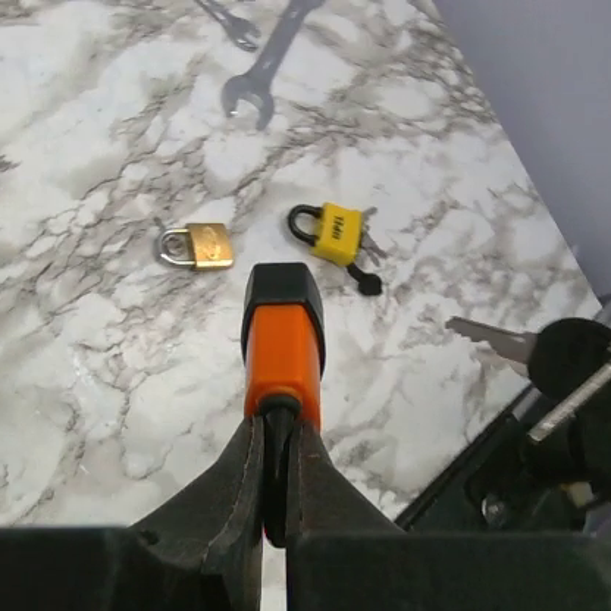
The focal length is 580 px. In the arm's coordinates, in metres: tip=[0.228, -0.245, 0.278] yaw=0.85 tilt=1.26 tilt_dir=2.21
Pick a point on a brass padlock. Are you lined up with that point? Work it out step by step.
Brass padlock: at (209, 243)
Spot straight below the gripper: (79, 503)
Gap right in the image: about 0.070 m
Gap up in the image: about 0.196 m
Image right, in the arm's axes = (cos(yaw), sin(yaw)) = (cos(0.85), sin(0.85)) = (0.660, 0.751)
Image up, in the arm's axes = (-sin(yaw), cos(yaw)) = (-0.751, 0.660)
Move = gap right * image right + gap up * image up = 0.070 * (0.660, 0.751) + 0.196 * (-0.751, 0.660) = (-0.101, 0.182) m
New position = tip + move = (0.228, -0.245) + (-0.101, 0.182) = (0.127, -0.063) m
Length of the move = sqrt((-0.101)^2 + 0.182^2) = 0.208 m
Lined up (within 0.02 m)? 0.208 >= 0.02, so no
